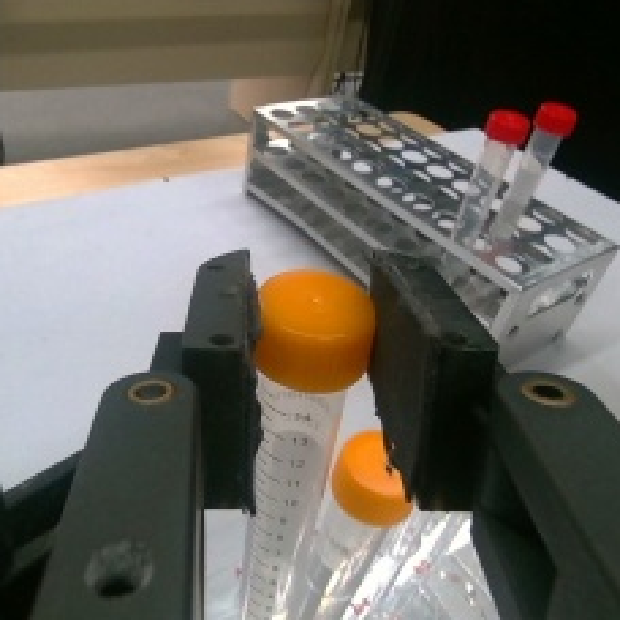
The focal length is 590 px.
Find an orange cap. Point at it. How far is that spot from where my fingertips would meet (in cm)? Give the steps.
Where the fingertips would meet: at (302, 303), depth ≈ 11.2 cm
Orange cap: at (311, 352), depth ≈ 9.1 cm
Forward = object depth - fingertip depth = 9.1 - 11.2 = -2.1 cm
Right of the fingertips ≈ 0.0 cm
Down from the fingertips ≈ 0.7 cm
Straight-line distance = √(forward² + right² + down²) = √((-2.1)² + 0.0² + 0.7²) = 2.2 cm
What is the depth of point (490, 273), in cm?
31.0
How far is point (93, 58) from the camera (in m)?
1.543
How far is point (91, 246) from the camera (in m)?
0.406
